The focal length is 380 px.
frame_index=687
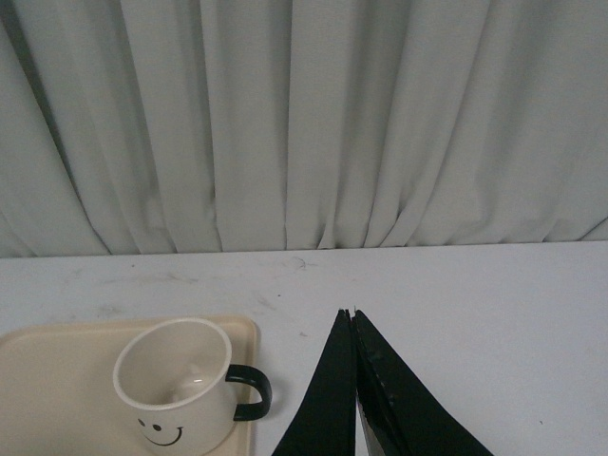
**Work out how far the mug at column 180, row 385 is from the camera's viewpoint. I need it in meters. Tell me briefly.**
I'd say 0.391 m.

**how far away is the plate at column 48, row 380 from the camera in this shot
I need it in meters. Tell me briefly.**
Looks like 0.404 m.

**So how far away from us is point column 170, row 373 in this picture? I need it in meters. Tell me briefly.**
0.376 m from the camera.

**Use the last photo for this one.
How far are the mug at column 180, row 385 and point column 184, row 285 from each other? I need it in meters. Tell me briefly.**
About 0.175 m apart.

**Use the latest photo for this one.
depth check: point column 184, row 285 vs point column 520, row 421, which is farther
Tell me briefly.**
Probably point column 184, row 285.

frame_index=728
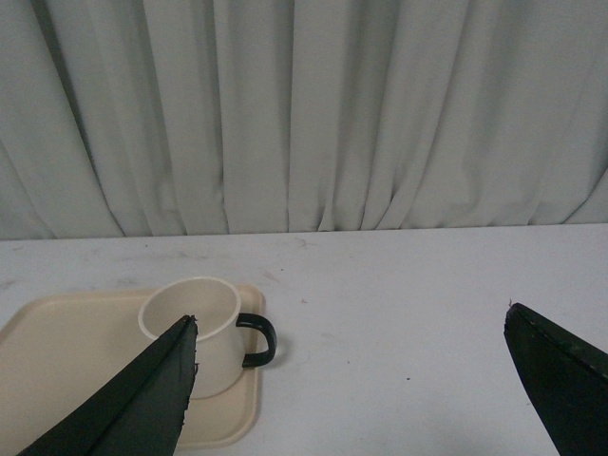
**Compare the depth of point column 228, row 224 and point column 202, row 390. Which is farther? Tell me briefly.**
I'd go with point column 228, row 224.

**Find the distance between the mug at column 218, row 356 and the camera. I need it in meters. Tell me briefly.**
Maybe 0.346 m.

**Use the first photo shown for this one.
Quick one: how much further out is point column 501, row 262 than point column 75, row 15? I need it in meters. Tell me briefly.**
About 0.201 m.

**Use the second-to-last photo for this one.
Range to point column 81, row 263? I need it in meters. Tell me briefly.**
Its depth is about 0.586 m.

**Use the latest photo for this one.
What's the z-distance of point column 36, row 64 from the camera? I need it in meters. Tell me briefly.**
Looks like 0.472 m.

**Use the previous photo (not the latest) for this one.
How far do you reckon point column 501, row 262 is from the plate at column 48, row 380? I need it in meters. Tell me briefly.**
My estimate is 0.618 m.

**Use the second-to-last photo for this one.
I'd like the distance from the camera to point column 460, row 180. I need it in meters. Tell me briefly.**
Close to 0.531 m.

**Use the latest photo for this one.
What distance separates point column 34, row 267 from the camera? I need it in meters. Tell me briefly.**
Somewhere near 0.576 m.

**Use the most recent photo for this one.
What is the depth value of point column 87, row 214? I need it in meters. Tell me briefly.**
Close to 0.613 m.

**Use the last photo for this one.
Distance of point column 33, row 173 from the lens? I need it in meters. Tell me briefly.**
Roughly 0.556 m.

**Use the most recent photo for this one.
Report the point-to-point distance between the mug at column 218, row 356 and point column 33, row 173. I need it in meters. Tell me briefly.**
Looks like 0.435 m.

